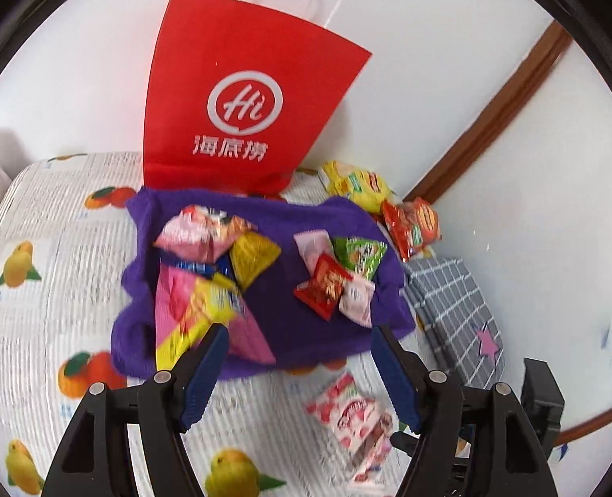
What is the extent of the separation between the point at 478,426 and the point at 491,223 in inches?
25.67

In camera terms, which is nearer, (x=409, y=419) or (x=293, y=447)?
(x=409, y=419)

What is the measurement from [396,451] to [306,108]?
0.440m

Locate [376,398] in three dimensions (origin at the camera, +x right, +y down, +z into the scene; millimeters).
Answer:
(89, 186, 256)

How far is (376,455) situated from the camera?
0.184m

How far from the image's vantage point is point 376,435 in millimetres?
206

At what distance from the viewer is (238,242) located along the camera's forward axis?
0.257 meters

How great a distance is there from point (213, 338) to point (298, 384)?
0.573 ft

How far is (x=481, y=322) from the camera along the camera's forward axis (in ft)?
1.415

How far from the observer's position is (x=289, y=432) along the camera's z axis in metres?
0.194

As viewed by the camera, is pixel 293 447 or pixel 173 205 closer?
pixel 293 447

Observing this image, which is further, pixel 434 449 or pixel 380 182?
pixel 380 182

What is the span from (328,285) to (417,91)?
0.437 meters

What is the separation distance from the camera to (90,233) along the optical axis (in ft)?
0.710

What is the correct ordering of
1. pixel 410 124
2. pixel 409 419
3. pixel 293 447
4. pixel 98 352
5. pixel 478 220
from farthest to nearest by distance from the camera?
1. pixel 478 220
2. pixel 410 124
3. pixel 293 447
4. pixel 98 352
5. pixel 409 419

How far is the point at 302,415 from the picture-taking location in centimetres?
21.1

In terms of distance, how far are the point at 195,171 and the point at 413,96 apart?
442mm

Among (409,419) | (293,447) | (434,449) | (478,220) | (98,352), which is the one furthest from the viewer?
(478,220)

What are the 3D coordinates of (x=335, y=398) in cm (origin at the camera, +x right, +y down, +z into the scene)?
(3.2, 15.9, 22.4)

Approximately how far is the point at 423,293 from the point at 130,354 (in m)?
0.406

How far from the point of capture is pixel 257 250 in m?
0.254

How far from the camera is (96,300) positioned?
0.182m

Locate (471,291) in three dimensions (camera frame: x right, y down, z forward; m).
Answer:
(0.396, 0.096, 0.481)
